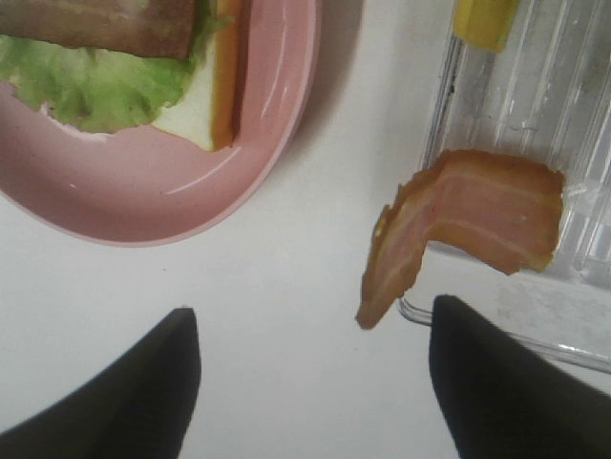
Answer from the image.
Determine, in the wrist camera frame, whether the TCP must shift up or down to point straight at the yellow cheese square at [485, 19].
Up
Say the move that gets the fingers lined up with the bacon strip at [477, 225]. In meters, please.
0.064 m right, 0.007 m up
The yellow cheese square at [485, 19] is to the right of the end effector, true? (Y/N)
Y
